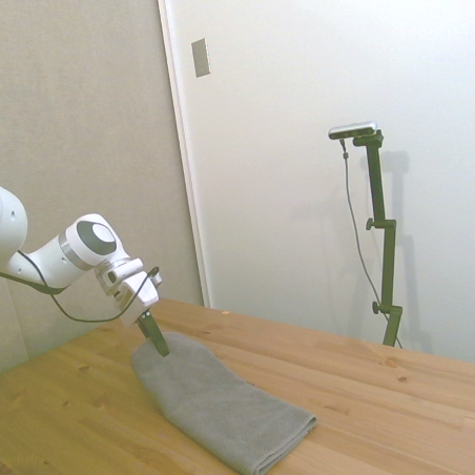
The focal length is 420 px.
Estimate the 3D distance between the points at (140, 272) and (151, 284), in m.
0.035
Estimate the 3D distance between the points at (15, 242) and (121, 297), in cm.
31.9
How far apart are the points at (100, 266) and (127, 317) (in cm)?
13.7
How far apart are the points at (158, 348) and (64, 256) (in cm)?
27.0
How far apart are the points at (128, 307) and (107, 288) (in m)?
0.061
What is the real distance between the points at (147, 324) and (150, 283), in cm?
10.2
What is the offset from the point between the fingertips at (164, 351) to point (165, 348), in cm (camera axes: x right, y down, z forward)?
0.3, -0.8, -0.4
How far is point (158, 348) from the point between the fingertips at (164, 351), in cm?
1.9
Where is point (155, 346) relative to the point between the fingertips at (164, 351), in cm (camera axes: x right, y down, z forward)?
-2.0, -1.2, -0.2
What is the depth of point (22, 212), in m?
0.639
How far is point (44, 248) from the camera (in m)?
0.830
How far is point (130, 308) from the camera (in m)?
0.896
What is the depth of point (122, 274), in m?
0.842
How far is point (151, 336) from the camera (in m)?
0.886
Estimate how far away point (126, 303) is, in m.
0.905
